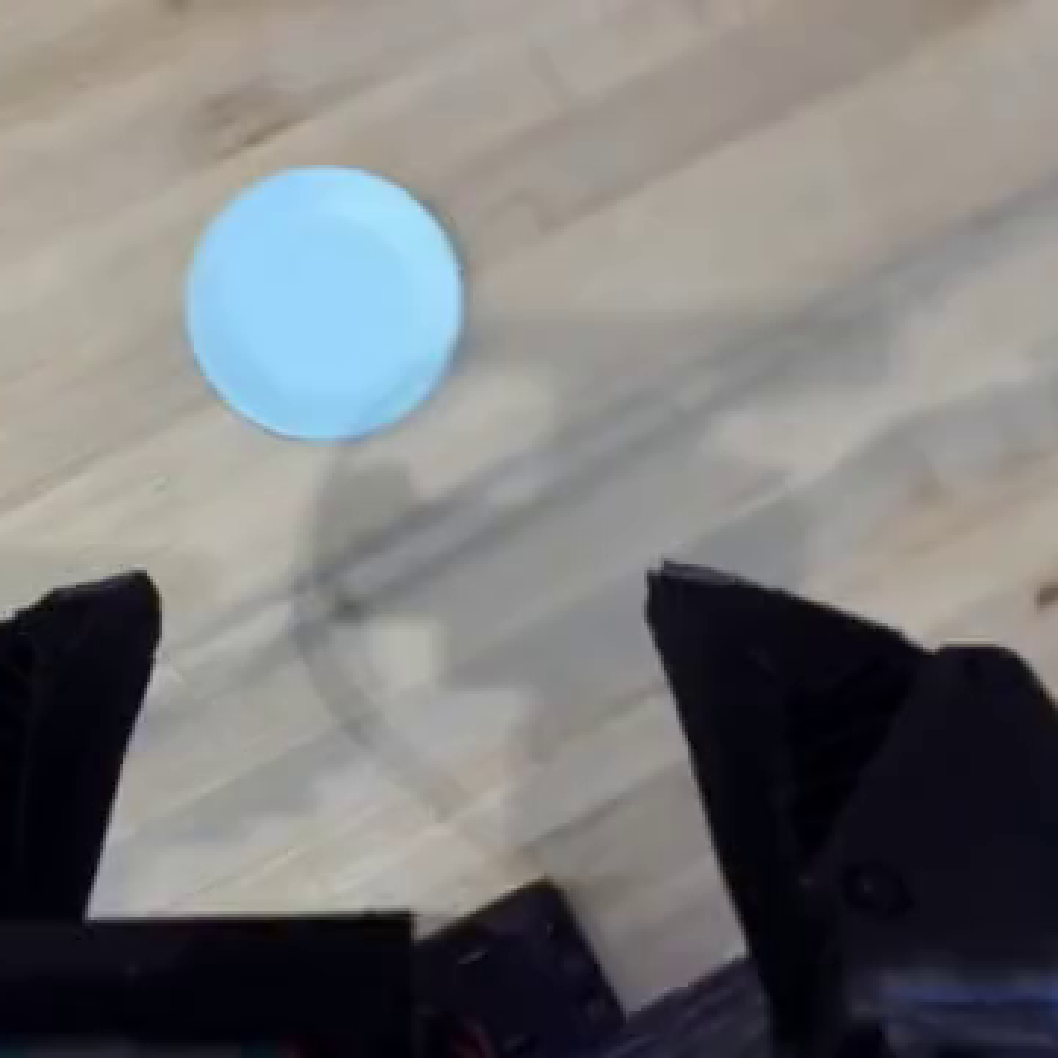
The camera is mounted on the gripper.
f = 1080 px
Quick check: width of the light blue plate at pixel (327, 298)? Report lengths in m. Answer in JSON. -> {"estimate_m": 0.115}
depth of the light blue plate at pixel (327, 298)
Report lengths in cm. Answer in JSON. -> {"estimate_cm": 45.1}
